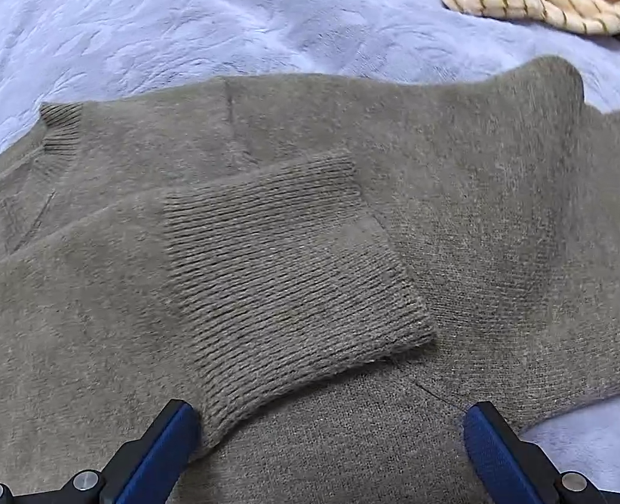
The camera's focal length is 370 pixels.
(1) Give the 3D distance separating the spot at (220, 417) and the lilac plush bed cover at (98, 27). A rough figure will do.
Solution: 0.32 meters
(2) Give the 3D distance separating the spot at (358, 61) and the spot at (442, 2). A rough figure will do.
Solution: 0.10 meters
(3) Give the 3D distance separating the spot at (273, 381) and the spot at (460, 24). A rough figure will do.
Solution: 0.23 meters
